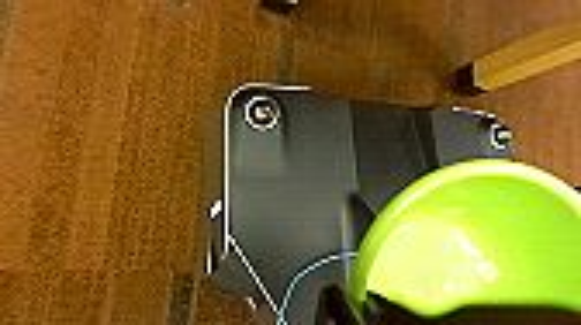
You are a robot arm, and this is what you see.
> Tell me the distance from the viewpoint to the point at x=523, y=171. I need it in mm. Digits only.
123
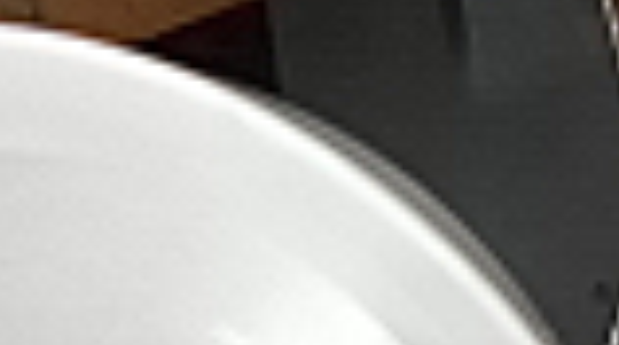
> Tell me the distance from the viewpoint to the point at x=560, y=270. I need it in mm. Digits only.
415
